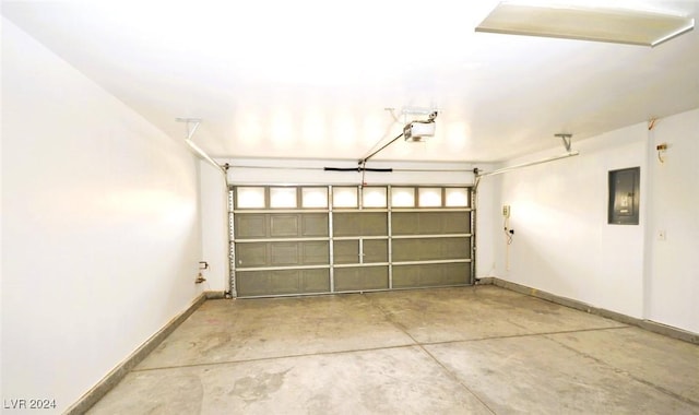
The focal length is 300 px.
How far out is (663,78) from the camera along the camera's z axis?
2.31 meters

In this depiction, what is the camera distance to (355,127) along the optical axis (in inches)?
135

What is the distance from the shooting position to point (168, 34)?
5.40 feet

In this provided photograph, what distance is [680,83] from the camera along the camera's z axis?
241 cm

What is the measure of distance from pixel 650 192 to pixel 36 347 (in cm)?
567

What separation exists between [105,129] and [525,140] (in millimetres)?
4889

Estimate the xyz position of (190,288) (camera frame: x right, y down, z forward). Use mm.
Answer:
(-2385, 1221, 4449)

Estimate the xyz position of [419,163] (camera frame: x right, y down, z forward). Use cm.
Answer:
(140, -88, 588)

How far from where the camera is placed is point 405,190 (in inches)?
230

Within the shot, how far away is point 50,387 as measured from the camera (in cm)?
179

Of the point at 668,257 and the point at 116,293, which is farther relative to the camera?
the point at 668,257

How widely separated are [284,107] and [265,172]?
2.70m

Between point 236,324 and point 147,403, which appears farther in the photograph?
point 236,324

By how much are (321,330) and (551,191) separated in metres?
4.15

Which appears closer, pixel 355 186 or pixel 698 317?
pixel 698 317

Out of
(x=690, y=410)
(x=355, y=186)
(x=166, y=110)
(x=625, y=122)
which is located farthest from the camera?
(x=355, y=186)

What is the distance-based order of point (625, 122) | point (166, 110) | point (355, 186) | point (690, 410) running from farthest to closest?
point (355, 186)
point (625, 122)
point (166, 110)
point (690, 410)

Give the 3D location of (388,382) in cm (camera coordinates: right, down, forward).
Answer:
(32, 147, 248)

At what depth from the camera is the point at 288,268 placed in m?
5.36

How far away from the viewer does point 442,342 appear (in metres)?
3.28

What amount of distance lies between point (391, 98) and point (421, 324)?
2.82m

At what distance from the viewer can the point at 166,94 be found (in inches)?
98.3

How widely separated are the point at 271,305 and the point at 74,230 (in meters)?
3.21
